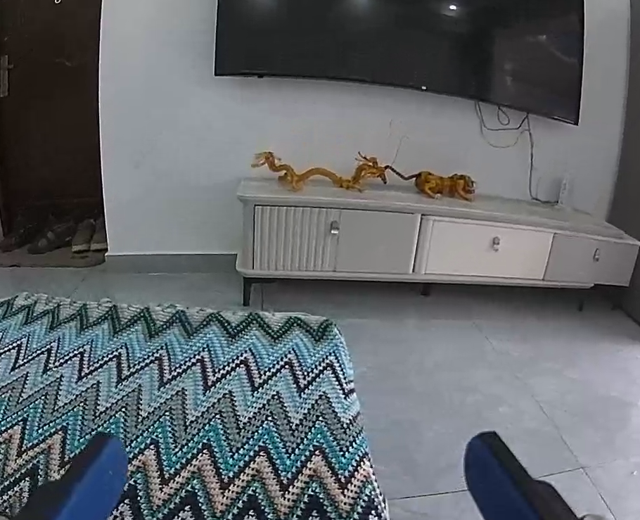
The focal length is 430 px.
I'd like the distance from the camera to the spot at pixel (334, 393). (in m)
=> 0.381 meters.
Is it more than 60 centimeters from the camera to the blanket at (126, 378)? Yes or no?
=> No.
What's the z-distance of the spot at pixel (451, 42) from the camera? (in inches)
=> 59.8 inches.
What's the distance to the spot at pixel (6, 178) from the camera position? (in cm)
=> 209.8 centimeters.
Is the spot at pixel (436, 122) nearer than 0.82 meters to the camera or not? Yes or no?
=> No.
